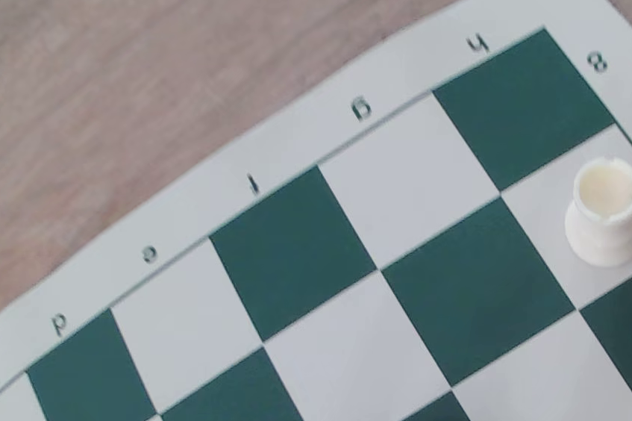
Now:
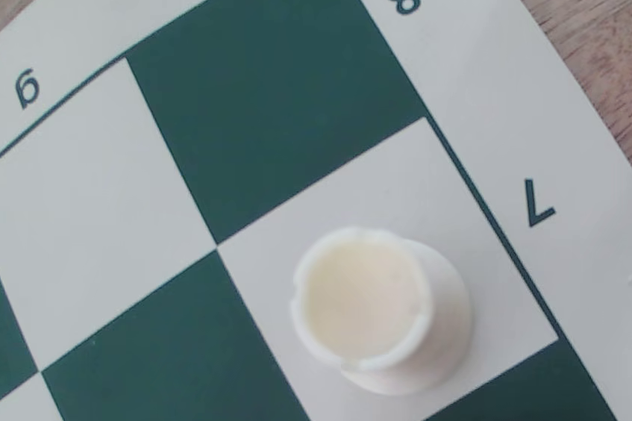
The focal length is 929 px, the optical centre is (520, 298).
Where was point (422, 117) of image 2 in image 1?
[613, 124]
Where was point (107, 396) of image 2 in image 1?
[429, 282]
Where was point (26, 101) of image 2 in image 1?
[361, 116]
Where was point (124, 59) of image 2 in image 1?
[432, 94]
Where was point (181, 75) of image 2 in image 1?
[471, 104]
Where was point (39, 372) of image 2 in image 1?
[379, 270]
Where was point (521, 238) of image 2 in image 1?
out of view
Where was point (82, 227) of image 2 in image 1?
[410, 187]
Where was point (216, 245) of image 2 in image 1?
[500, 193]
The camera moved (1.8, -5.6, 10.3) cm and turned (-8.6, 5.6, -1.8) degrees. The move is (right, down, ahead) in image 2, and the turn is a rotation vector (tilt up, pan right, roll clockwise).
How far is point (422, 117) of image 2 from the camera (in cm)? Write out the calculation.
Same point in image 1: (613, 124)
Lens distortion: small
Corrected for the turn = (613, 124) rotated by (8.6, -5.6, 1.8) degrees = (531, -23)
Parallax in y = -23 − 117 = -140 px
Pixels from centre = -23 − 298 = -321 px
Depth = (focal length × move down − pixels from centre × move ahead) / parallax = (929 × (-5.6) − (-321) × 10.3) / (-140) = (-5202.4 − (-3306.3)) / (-140) = -1896.1 / (-140) = 13.5 cm
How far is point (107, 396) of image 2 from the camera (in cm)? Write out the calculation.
Same point in image 1: (429, 282)
Lens distortion: too large to triangulate
Depth by eye ≈ 12.9 cm
